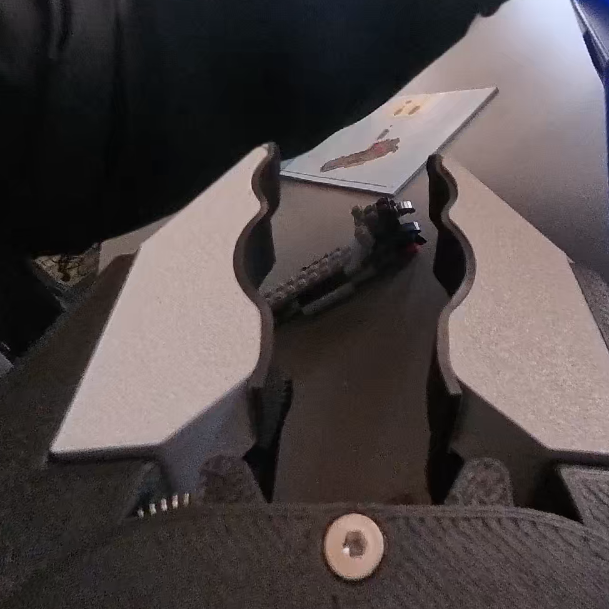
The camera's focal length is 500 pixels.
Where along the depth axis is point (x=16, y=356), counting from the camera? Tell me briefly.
Looks like 11.3 inches.
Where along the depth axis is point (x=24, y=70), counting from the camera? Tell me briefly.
Looks like 9.8 inches.
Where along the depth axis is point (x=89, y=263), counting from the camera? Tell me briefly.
Looks like 53.9 inches.
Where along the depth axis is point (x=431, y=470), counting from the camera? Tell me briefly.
Looks like 7.4 inches.
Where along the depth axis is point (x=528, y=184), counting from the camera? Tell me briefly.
Looks like 10.1 inches.
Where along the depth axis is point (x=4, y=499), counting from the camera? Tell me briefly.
Looks like 2.6 inches.
